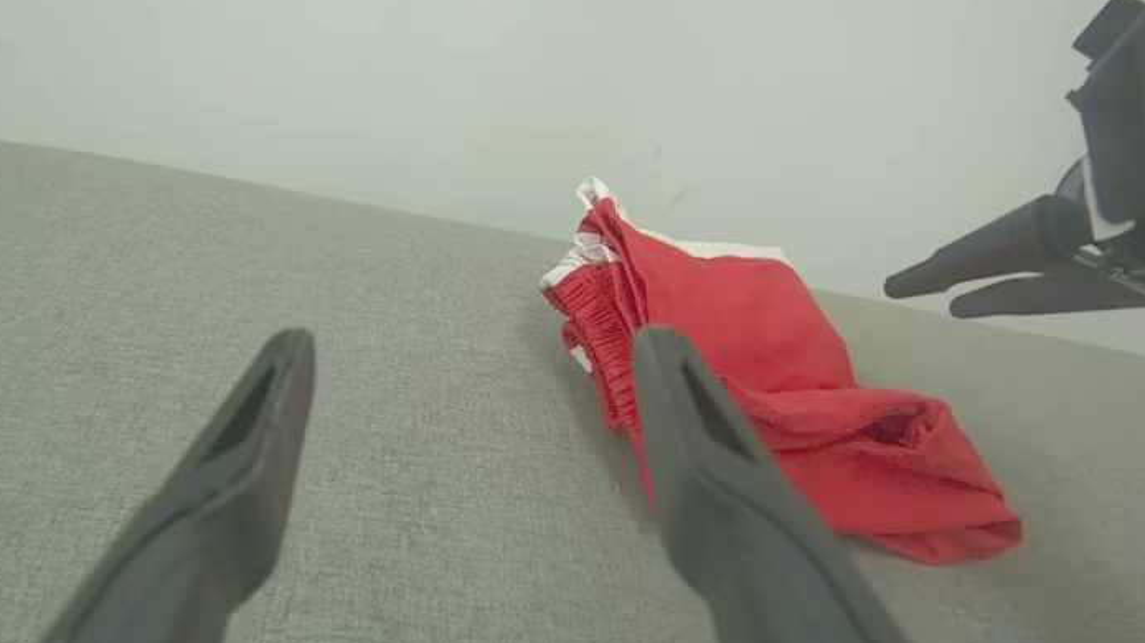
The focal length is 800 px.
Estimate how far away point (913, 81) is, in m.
0.677
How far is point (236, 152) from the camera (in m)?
0.684
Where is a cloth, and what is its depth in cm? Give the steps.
Pixel: (870, 447)
Endpoints: (543, 279), (984, 465)
Size in pixels = sqrt((984 - 543)^2 + (465 - 279)^2) = 479 px
Real size: about 18.6 cm
Depth = focal length * real size / size in pixels = 800 * 18.6 / 479 = 31.1 cm
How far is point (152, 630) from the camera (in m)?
0.065
